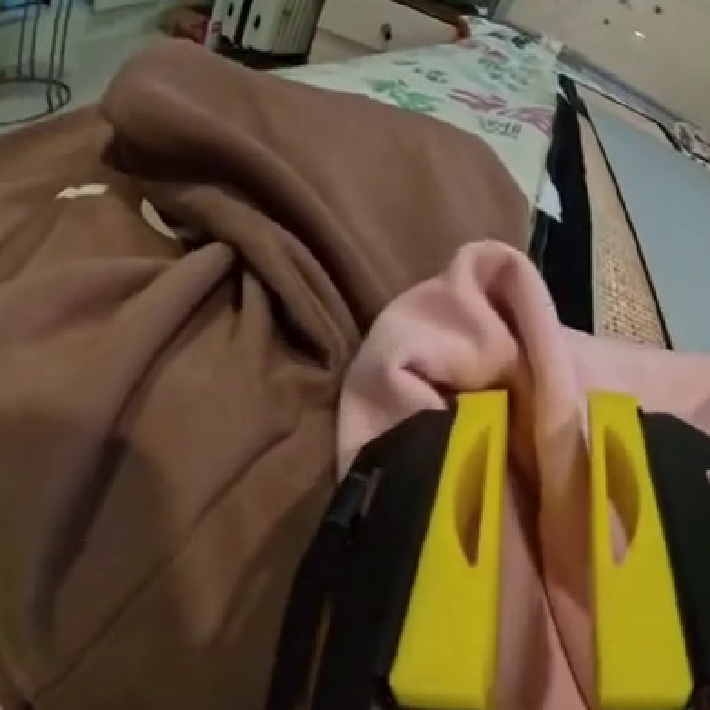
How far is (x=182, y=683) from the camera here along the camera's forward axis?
5.19 inches

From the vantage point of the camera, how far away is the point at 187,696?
0.427 ft

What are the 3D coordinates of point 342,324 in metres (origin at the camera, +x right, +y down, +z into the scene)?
(-0.006, -0.013, 0.224)

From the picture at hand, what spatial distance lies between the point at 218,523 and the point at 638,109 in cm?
266.6

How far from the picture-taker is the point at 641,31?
2252 millimetres

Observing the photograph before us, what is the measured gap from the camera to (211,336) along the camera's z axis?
0.210 metres

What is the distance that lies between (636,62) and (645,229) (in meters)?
2.495

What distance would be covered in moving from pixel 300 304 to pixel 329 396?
4.1 centimetres

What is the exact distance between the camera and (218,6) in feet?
8.649

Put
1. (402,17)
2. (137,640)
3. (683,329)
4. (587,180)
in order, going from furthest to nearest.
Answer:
(402,17) → (587,180) → (683,329) → (137,640)

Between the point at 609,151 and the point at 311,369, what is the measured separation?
1132 millimetres

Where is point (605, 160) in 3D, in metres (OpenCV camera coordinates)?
(0.502, -0.426, 0.947)

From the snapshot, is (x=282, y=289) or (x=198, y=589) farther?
(x=282, y=289)

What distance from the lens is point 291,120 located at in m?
0.283

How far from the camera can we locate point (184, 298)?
0.681ft

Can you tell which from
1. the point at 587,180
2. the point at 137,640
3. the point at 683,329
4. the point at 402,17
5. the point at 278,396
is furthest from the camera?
the point at 402,17

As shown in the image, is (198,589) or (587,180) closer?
(198,589)

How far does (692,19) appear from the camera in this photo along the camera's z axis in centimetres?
209.7

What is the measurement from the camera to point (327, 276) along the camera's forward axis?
233 millimetres

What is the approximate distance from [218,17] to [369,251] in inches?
125.56

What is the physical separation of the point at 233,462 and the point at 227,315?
70mm

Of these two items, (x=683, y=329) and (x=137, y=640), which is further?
(x=683, y=329)

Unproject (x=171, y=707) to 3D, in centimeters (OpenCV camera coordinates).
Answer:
(-6.1, 9.6, 12.7)
